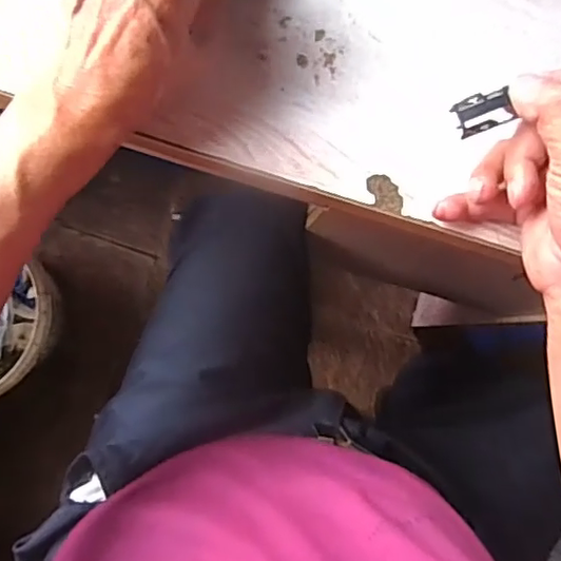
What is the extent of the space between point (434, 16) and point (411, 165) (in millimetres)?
99

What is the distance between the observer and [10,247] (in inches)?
12.32

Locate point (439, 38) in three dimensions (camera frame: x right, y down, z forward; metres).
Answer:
(0.098, -0.153, 0.394)

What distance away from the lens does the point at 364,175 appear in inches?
15.06

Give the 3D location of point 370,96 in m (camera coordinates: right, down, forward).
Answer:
(0.055, -0.116, 0.388)

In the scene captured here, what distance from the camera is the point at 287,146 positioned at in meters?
0.375

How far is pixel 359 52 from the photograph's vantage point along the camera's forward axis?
0.389 meters

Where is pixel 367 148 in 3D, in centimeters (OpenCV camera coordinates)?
(5.2, -8.3, 38.5)

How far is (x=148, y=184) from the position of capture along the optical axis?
1.110 meters

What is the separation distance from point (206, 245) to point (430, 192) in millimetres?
274

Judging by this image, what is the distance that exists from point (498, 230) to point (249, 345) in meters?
0.223

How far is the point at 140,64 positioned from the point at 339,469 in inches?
10.84

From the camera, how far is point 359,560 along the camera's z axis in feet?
1.079

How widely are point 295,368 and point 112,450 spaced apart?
0.166 m

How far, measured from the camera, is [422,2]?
39.7 cm

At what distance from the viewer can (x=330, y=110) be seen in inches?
15.13

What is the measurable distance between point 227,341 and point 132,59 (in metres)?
0.276

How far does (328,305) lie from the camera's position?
1.184m
